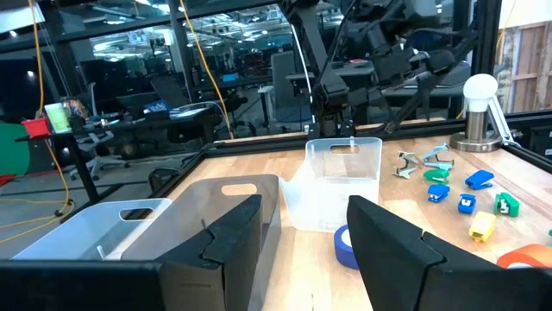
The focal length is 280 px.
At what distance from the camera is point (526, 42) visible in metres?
2.265

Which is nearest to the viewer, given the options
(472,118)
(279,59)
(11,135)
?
(472,118)

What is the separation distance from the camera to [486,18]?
24.72 inches

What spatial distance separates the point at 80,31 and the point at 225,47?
1.841m

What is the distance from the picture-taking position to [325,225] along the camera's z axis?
1.422 ft

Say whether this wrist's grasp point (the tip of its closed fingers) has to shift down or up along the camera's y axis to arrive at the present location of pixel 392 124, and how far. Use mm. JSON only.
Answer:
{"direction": "up", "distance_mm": 106}

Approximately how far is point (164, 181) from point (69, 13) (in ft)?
13.230

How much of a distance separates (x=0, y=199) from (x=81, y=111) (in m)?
2.215

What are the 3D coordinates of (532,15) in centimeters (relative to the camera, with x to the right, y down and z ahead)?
(200.7, -112.3, 219.0)

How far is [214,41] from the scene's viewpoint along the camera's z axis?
10.975 ft

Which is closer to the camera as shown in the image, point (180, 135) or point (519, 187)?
point (519, 187)

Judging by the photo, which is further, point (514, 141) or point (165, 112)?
point (165, 112)

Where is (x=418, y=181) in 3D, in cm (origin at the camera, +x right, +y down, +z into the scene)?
(26.8, 4.5, 53.0)

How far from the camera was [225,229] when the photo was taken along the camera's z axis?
76mm

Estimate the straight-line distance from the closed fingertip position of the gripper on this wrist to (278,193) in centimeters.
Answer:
32.4

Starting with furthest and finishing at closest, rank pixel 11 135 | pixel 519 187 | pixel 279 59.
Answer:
pixel 11 135 > pixel 279 59 > pixel 519 187

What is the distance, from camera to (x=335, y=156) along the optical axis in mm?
582

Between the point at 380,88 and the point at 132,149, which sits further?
the point at 132,149

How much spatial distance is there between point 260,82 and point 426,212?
10.363 feet

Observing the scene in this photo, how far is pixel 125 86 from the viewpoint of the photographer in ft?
11.909

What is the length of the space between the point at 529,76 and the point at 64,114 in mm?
3805

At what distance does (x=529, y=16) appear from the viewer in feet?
7.214

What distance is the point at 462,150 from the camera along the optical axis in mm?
638

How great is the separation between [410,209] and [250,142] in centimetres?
54.4

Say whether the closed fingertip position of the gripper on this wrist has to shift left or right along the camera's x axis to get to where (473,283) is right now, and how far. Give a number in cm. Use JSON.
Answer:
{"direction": "right", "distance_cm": 2.2}

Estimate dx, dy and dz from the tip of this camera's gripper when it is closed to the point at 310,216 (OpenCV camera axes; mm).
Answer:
(40, 72, 331)

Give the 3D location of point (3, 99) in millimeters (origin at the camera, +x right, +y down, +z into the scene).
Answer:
(-3280, -697, 3297)
